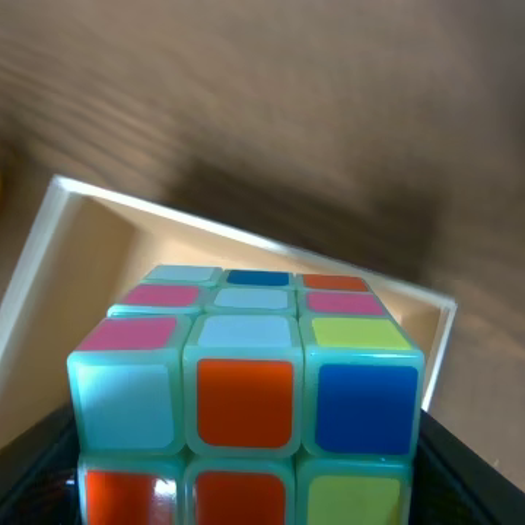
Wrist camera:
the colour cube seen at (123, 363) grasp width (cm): 2
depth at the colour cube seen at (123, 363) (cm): 7
